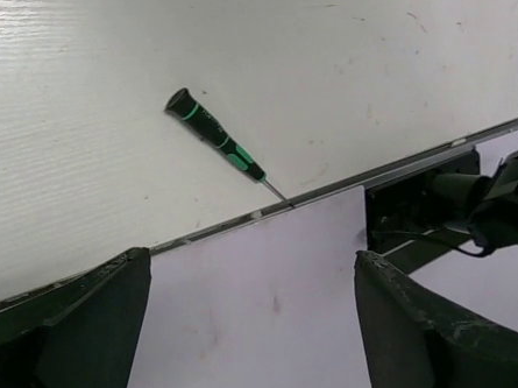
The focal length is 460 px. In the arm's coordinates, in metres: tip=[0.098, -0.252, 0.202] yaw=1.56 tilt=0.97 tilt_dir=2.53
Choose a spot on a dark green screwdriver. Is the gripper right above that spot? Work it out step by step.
Dark green screwdriver: at (214, 134)
Going straight down, the gripper lands at: (72, 204)
Offset right in the image ~ 0.098 m
Offset up in the image ~ 0.045 m
Image right, in the arm's axes = (cos(yaw), sin(yaw)) = (cos(1.56), sin(1.56)) = (0.011, 1.000)
Image up, in the arm's axes = (-sin(yaw), cos(yaw)) = (-1.000, 0.011)
Move = offset right * image right + offset up * image up = 0.098 * (0.011, 1.000) + 0.045 * (-1.000, 0.011) = (-0.044, 0.098) m
New position = tip + move = (0.098, -0.252) + (-0.044, 0.098) = (0.054, -0.154) m
Length of the move = sqrt((-0.044)**2 + 0.098**2) = 0.107 m
Lined up (within 0.02 m)? 0.107 >= 0.02, so no
